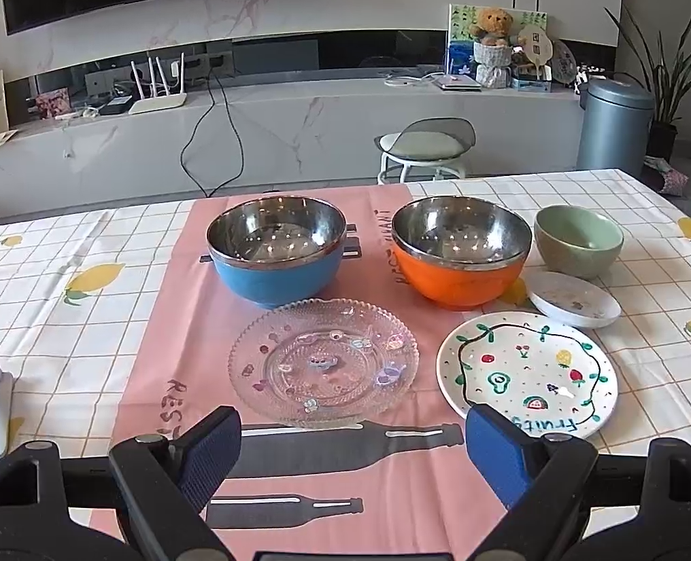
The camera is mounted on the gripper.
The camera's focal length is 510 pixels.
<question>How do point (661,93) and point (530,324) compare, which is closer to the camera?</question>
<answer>Point (530,324)</answer>
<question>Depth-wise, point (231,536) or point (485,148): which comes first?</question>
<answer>Point (231,536)</answer>
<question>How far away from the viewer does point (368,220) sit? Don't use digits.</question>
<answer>Fifty-nine centimetres</answer>
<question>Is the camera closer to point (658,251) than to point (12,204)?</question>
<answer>Yep</answer>
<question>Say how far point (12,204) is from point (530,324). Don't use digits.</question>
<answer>One hundred eighty-four centimetres</answer>
